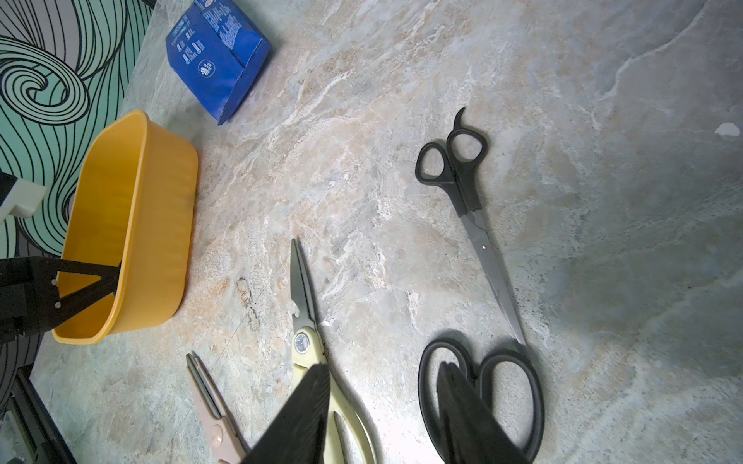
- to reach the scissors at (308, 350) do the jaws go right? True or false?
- false
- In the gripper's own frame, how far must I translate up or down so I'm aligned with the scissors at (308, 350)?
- 9.0 centimeters down
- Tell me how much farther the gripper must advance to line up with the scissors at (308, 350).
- 8.6 centimeters
